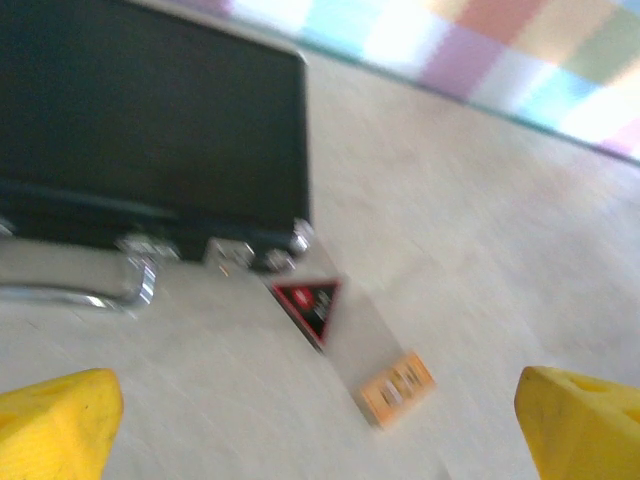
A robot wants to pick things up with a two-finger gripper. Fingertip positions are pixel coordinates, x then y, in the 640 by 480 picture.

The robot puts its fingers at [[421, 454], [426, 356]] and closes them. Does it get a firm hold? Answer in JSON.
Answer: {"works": false, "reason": "slips"}

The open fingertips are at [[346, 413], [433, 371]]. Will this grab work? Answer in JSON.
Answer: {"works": true}

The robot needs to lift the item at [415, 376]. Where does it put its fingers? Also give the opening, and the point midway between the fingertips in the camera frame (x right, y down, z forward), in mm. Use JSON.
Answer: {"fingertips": [[373, 359], [411, 420]], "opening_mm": 50, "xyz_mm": [58, 111, 292]}

